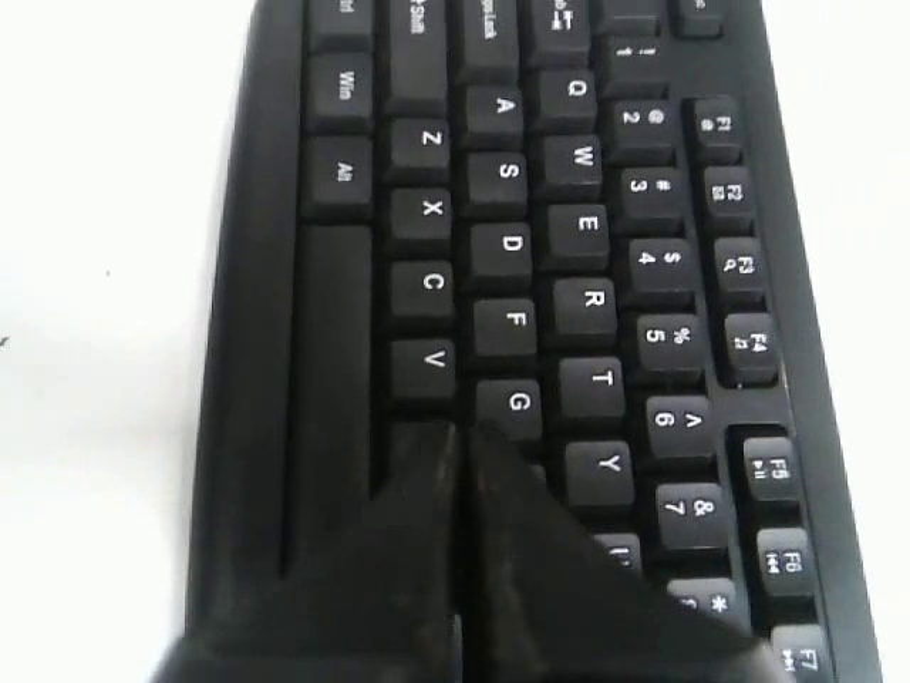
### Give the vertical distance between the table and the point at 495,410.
It's 0.8 in up.

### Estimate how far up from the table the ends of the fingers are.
The drop is 2.0 in.

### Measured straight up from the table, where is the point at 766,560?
Its height is 0.9 in.

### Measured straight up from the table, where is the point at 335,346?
Its height is 0.7 in.

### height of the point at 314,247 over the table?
Its height is 0.7 in.

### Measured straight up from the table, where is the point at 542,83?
It's 0.8 in up.

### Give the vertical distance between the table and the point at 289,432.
Its height is 0.6 in.

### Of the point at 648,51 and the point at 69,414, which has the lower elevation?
The point at 69,414 is lower.

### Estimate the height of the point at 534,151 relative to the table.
It's 0.7 in up.

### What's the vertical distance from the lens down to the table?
The camera is at 6.9 in.

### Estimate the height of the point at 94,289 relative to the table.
It's 0.0 in up.

